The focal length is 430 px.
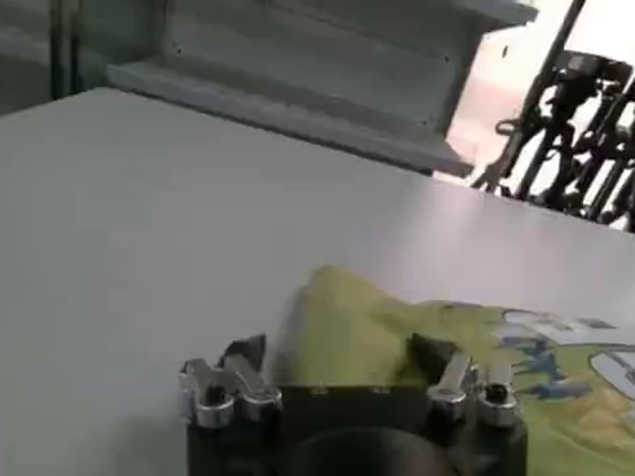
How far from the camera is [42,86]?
128.2cm

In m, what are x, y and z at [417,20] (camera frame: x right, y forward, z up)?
(0.291, 1.253, 0.638)

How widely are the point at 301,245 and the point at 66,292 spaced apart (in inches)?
6.65

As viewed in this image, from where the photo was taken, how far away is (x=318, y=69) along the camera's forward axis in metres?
1.308

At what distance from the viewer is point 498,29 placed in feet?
3.705

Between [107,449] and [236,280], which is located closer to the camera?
[107,449]

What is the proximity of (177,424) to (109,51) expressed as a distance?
46.07 inches

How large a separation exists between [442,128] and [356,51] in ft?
1.212

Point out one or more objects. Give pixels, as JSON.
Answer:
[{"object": "shirt", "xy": [561, 404]}]

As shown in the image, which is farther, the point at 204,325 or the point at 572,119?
the point at 572,119

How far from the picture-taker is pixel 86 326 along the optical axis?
0.206 meters

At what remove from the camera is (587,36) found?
1480 millimetres

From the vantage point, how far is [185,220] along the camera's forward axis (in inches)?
12.76

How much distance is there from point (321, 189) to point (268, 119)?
0.616 m

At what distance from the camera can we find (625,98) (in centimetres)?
113.6

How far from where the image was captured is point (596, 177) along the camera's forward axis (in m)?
1.239

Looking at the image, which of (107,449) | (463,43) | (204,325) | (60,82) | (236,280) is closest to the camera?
(107,449)

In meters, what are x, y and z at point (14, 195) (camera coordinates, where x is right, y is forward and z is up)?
(-0.207, 0.290, 0.029)
